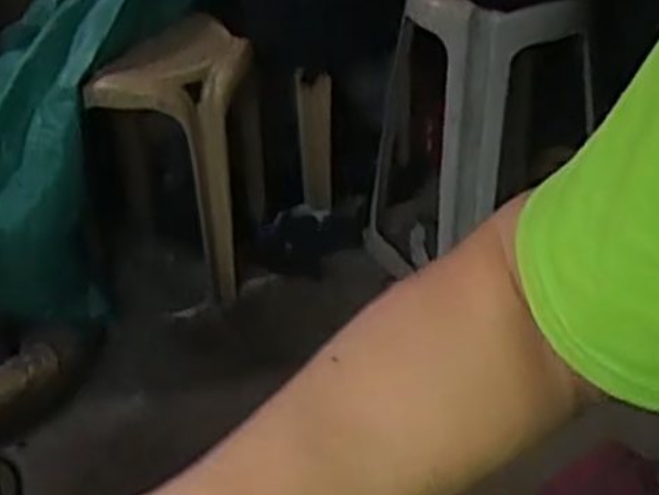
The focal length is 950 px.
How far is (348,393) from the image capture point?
361 mm

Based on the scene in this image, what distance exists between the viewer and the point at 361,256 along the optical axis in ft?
5.980

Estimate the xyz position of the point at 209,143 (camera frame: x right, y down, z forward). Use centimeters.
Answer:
(-20.0, -17.4, 157.3)

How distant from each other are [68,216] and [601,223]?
1365 mm

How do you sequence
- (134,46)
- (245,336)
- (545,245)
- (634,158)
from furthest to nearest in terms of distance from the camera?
(245,336), (134,46), (545,245), (634,158)

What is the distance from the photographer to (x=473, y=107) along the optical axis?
55.13 inches

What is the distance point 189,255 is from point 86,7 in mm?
493

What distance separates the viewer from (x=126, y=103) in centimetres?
146.3

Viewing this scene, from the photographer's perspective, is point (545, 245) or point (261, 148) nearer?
point (545, 245)

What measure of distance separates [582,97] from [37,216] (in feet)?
2.964

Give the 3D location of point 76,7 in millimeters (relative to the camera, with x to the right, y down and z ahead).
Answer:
(-425, -402, 1569)

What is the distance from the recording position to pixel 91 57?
149.1 cm

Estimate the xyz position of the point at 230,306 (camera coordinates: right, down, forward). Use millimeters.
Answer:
(-178, 103, 1711)

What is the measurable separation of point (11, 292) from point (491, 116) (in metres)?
0.818

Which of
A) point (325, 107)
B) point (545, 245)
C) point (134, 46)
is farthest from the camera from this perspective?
point (325, 107)

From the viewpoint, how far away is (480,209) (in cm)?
154.4

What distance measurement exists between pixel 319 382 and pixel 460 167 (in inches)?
44.90

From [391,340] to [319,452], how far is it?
0.178 feet

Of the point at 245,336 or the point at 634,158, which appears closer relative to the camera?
the point at 634,158

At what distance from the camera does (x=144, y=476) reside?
1600 mm

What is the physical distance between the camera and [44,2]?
1608 millimetres

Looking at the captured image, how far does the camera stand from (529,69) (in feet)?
4.617

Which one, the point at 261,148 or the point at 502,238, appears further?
the point at 261,148
